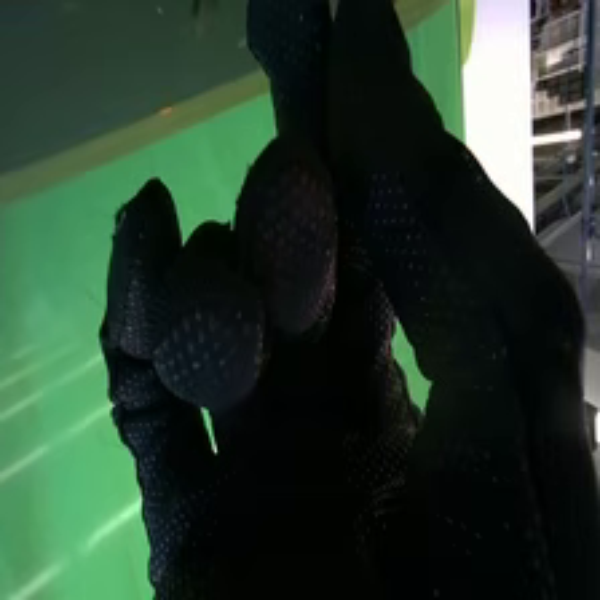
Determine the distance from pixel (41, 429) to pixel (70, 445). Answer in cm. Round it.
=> It comes to 6 cm.
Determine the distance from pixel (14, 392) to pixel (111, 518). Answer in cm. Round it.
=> It comes to 27 cm.
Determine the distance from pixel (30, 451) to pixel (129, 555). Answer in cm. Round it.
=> It comes to 27 cm.
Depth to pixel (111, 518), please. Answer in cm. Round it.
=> I'd say 76 cm.
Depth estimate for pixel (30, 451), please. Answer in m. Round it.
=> Pixel (30, 451) sits about 0.69 m away.
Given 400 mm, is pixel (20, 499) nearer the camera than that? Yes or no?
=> no
